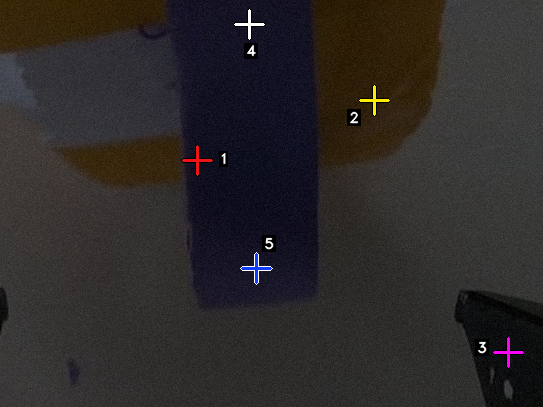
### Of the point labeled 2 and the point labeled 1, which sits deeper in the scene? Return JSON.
{"estimate": "point labeled 2"}

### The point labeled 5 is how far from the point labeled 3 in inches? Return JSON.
{"estimate_in": 1.5}

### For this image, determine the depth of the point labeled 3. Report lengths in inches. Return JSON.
{"estimate_in": 3.7}

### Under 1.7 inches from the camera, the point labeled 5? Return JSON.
{"estimate": false}

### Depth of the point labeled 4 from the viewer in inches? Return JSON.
{"estimate_in": 3.6}

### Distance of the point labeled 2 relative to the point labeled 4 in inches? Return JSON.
{"estimate_in": 1.6}

